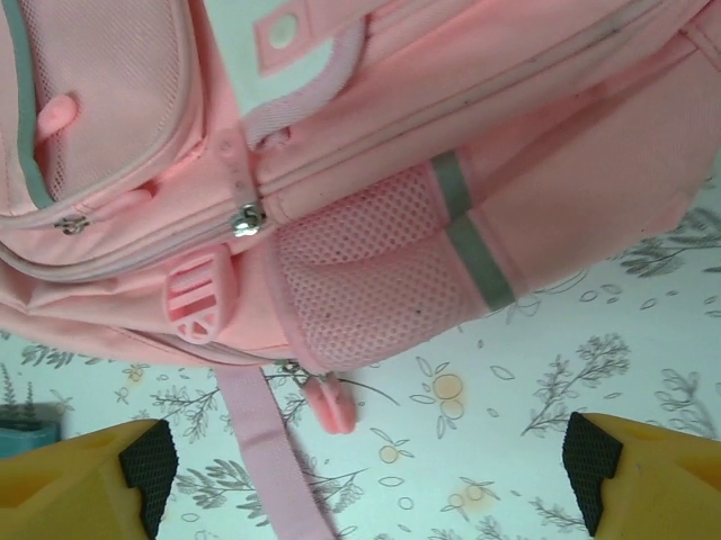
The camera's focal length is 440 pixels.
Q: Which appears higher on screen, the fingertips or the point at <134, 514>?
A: the fingertips
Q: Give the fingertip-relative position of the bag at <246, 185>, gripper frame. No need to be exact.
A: left 0.05 meters, up 0.03 meters and forward 0.10 meters
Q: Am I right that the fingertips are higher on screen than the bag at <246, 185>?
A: no
